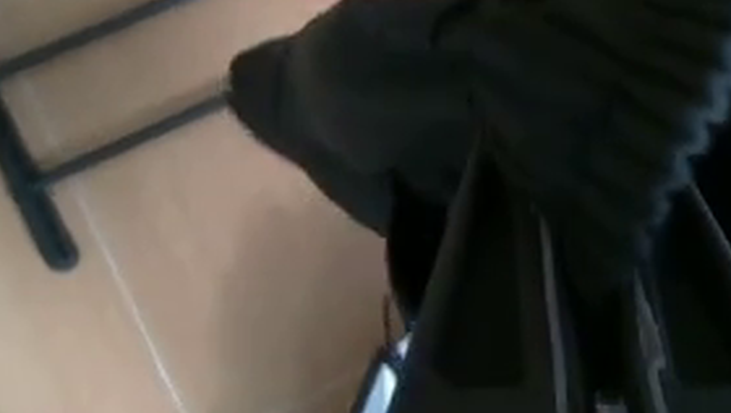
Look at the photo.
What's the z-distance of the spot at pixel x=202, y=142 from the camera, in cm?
131.2 centimeters
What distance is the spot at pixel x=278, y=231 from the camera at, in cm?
130.6 centimeters
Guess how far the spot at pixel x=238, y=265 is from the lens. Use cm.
130.2 centimeters
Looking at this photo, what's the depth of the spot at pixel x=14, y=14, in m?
1.318 meters
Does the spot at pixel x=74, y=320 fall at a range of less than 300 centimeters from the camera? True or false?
True
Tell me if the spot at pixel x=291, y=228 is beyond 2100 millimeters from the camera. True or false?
False
